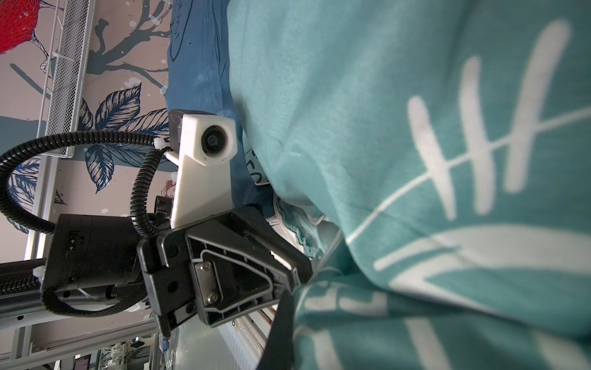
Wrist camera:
<question>From this vantage point, how far off is point (x=58, y=186)? (Unit: mm) Digits only.</question>
<answer>565</answer>
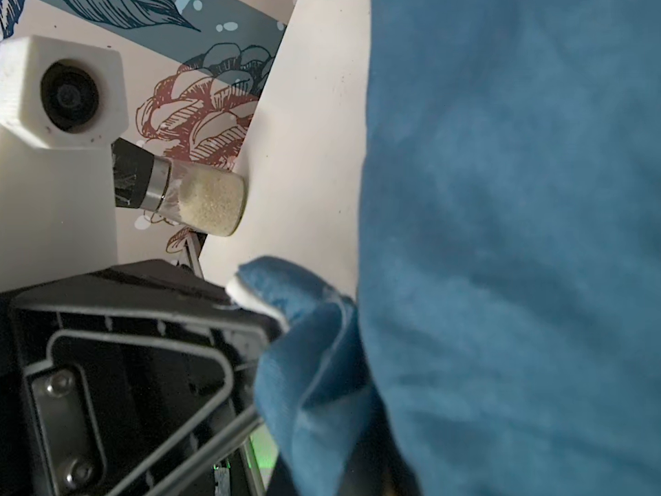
<question>From this vantage point, how far off is point (x=8, y=336)? (Unit: mm) Digits only.</question>
<answer>118</answer>
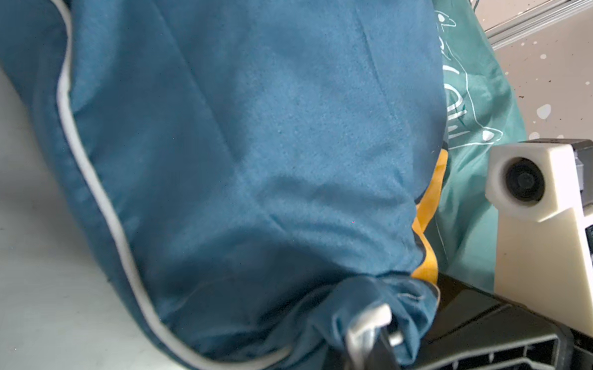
<question>From this vantage point, how far off is point (x=121, y=345)? (Unit: mm) Digits only.</question>
<answer>170</answer>
